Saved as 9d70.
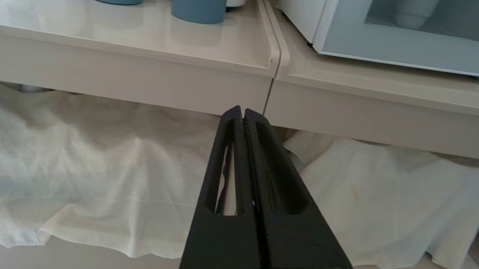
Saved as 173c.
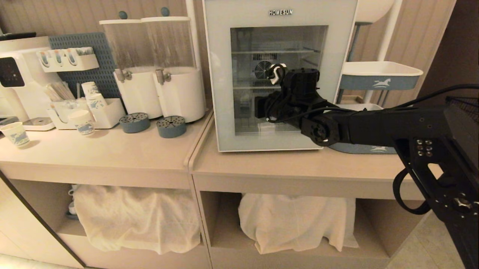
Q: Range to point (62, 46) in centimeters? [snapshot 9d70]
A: 50.0 centimetres
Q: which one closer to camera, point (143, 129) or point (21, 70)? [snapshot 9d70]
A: point (21, 70)
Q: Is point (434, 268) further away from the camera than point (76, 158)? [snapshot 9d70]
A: yep
